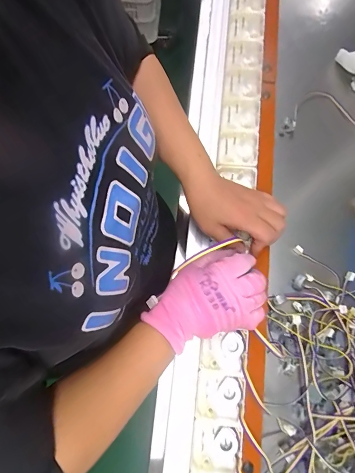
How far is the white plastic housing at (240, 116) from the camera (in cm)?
46.5
